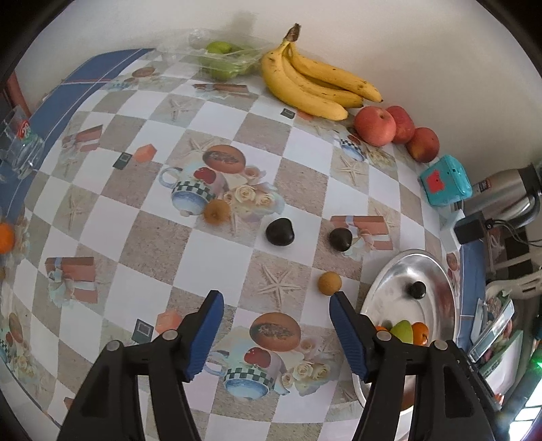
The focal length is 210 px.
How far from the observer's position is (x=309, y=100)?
26.7cm

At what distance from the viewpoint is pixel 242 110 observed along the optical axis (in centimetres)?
25.8

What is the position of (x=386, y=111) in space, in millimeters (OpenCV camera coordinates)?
(190, -216, 269)

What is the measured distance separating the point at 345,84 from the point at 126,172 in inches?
14.37

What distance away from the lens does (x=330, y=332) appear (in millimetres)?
209

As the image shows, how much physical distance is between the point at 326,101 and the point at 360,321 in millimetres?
316

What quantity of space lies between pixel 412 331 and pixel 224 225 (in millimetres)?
263

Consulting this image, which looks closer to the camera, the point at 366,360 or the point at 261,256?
the point at 366,360

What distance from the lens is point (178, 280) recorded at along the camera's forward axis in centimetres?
18.5

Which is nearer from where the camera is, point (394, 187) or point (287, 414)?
point (287, 414)

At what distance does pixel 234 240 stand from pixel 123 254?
122 millimetres

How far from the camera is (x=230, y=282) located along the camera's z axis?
0.651 feet

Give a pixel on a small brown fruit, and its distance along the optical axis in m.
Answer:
[329,283], 0.203 m

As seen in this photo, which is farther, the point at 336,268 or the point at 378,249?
the point at 378,249

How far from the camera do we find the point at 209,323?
88 mm

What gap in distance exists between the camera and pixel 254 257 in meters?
0.21

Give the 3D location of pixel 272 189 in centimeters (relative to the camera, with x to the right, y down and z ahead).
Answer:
(-0.3, -5.7, 23.7)

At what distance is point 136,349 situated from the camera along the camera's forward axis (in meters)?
0.06
